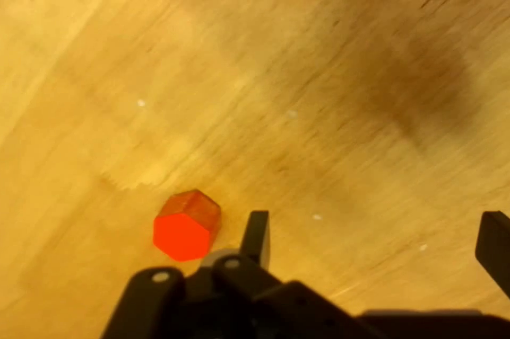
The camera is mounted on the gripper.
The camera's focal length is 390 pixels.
Q1. Checking: how far is the red-orange block from my camera right now?
A1. Roughly 9.3 inches.

Q2. Can you tell whether the red-orange block is broader than 1 inch? True or false?
A2. True.

